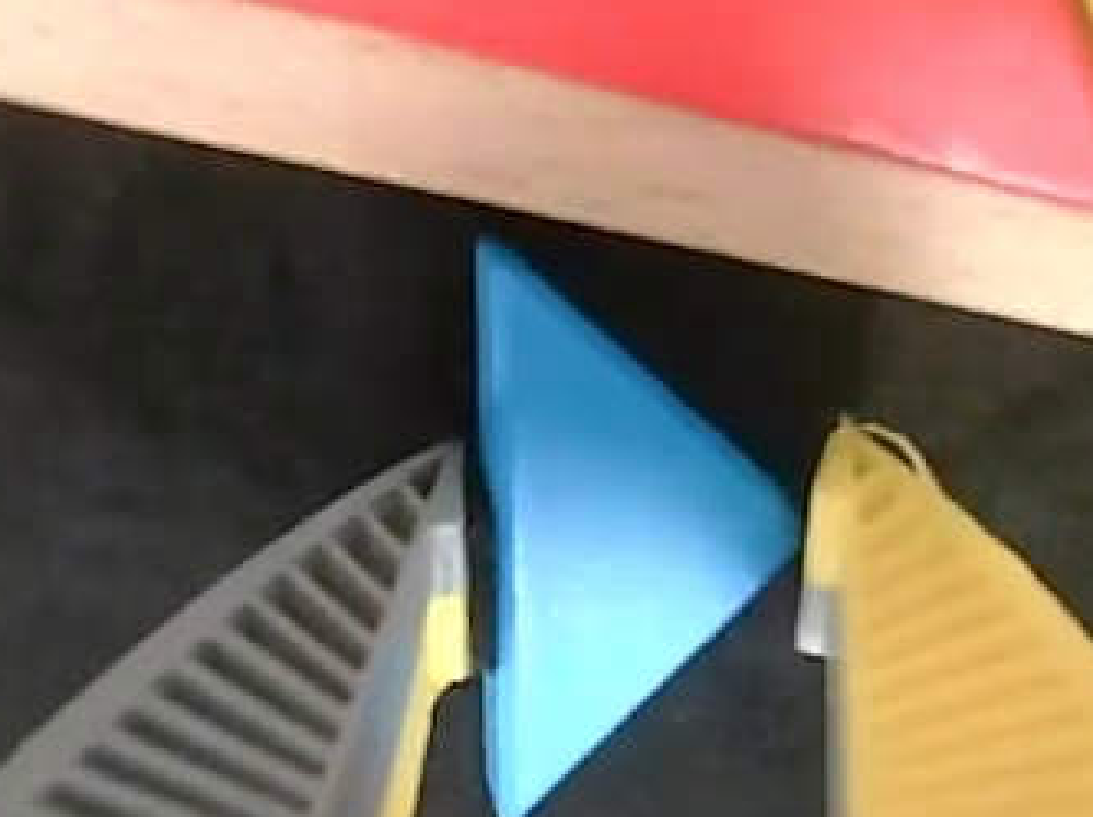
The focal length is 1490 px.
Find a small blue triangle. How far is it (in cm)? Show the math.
Pixel: (602, 533)
Edges: (493, 533), (795, 518)
Apparent span = √((795 − 493)² + (533 − 518)²) = 302 px
Physical span ≈ 2.4 cm
Depth = focal length × physical span ÷ apparent span = 1490 × 2.4 ÷ 302 = 11.8 cm
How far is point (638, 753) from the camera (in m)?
0.14
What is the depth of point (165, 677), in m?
0.10
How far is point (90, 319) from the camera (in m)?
0.12
